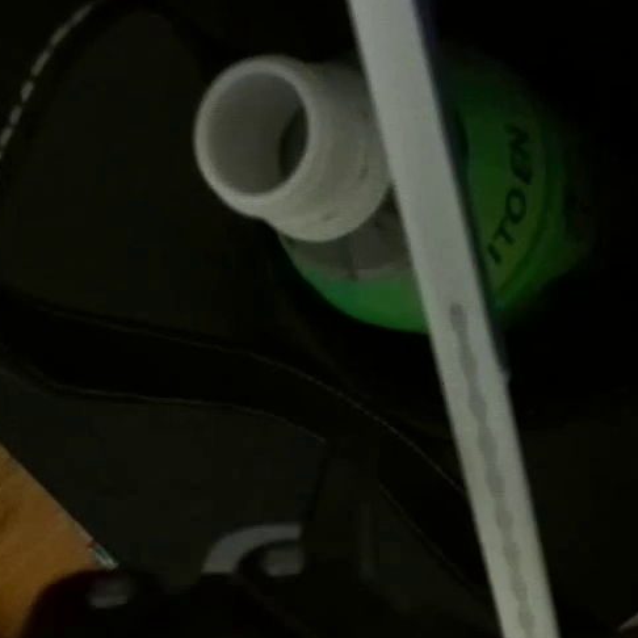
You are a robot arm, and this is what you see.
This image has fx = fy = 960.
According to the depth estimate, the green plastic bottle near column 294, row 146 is 163 mm from the camera.
